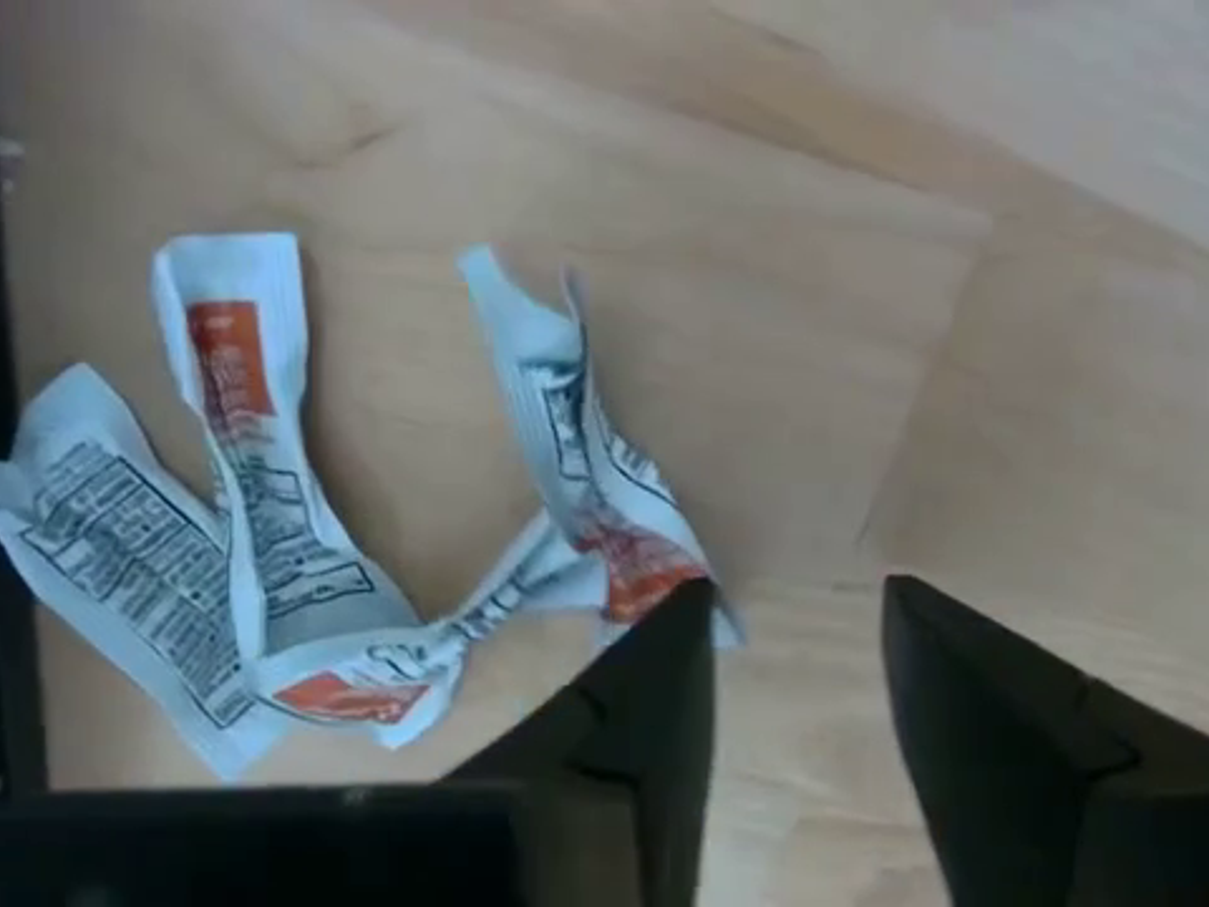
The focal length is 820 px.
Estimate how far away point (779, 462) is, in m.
0.107
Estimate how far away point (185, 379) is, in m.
0.103
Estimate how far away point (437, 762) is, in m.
0.135
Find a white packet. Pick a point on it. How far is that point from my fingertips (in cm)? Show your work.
Where the fingertips would meet: at (792, 604), depth ≈ 11.0 cm
White packet: at (96, 520), depth ≈ 10.9 cm
Forward = object depth − fingertip depth = 10.9 − 11.0 = -0.1 cm
Right of the fingertips ≈ -9.4 cm
Down from the fingertips ≈ -1.1 cm
Distance = √(forward² + right² + down²) = √((-0.1)² + (-9.4)² + (-1.1)²) = 9.5 cm
